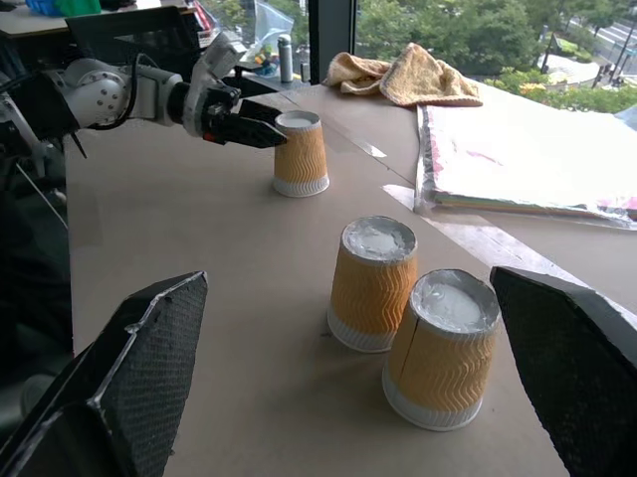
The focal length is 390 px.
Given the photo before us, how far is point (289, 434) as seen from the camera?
9.85 inches

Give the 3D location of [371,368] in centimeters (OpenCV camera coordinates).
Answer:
(4.2, 9.6, 28.7)

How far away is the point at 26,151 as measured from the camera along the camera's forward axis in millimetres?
371

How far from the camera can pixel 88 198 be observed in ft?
1.611

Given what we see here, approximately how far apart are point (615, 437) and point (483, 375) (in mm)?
198

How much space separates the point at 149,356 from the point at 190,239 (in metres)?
0.362

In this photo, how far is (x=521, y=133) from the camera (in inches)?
21.45

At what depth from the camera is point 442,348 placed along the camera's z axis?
0.752 ft

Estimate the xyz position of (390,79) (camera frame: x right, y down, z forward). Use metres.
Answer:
(0.134, -0.280, 0.688)

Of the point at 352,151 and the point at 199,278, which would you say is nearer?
the point at 199,278

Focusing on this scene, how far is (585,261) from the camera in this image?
365mm

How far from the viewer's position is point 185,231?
0.429 metres

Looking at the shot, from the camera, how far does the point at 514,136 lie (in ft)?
1.769

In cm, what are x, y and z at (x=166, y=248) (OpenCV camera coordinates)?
(-15.3, 1.1, 40.5)

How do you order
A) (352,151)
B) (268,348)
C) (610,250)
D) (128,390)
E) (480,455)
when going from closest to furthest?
(128,390), (480,455), (268,348), (610,250), (352,151)

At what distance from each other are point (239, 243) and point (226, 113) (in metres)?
0.144

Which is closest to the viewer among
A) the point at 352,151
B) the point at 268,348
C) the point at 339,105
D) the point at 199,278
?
the point at 199,278

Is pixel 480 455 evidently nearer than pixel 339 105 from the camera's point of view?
Yes

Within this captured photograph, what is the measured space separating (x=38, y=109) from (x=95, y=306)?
203 mm

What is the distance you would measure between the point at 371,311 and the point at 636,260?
27.6 centimetres

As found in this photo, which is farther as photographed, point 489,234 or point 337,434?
point 489,234

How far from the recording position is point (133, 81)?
16.38 inches

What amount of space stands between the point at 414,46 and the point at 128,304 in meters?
0.771
